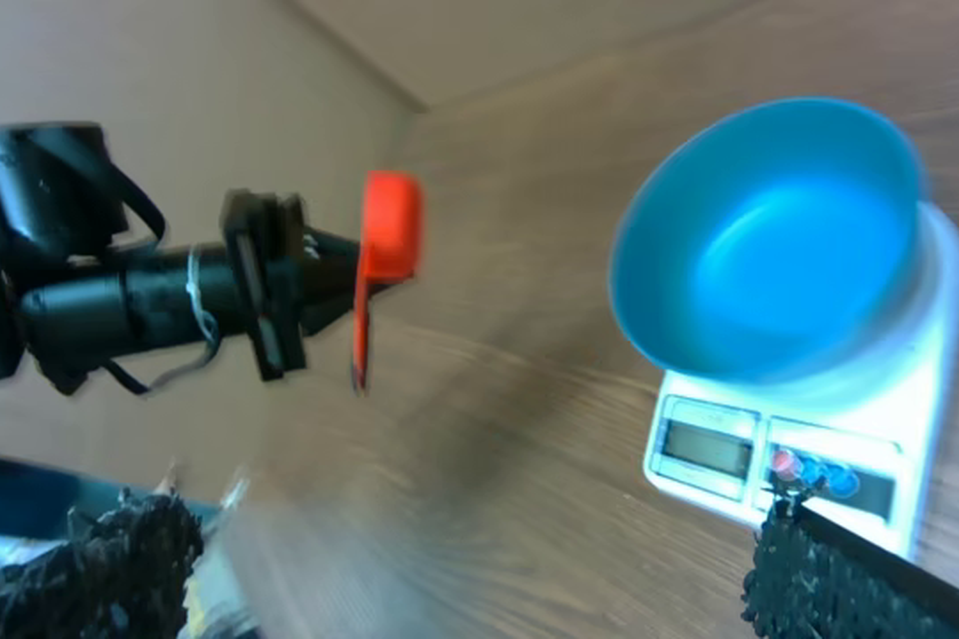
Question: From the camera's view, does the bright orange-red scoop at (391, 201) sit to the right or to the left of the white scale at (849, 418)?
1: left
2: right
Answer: 1

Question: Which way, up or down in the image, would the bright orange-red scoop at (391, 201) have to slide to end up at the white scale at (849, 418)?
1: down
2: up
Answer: 1

